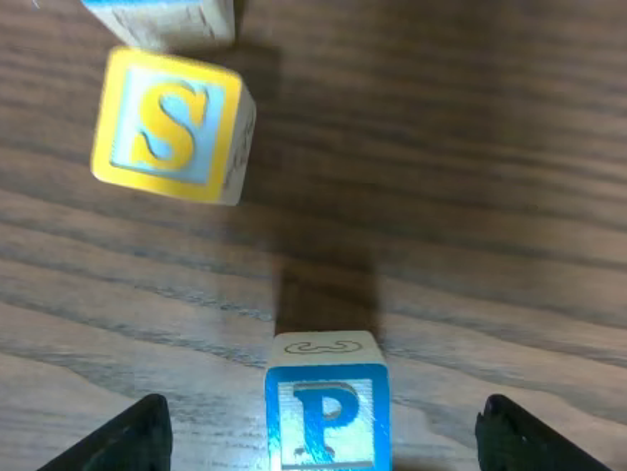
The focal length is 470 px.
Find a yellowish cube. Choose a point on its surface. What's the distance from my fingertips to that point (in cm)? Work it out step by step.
Where the fingertips would meet: at (316, 422), depth ≈ 9.5 cm
Yellowish cube: at (176, 116), depth ≈ 10.5 cm
Forward = object depth − fingertip depth = 10.5 − 9.5 = 1.0 cm
Right of the fingertips ≈ -3.2 cm
Down from the fingertips ≈ -6.6 cm
Straight-line distance = √(forward² + right² + down²) = √(1.0² + (-3.2)² + (-6.6)²) = 7.4 cm
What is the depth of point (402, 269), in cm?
13.9
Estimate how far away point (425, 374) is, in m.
0.143
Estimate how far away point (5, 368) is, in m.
0.139
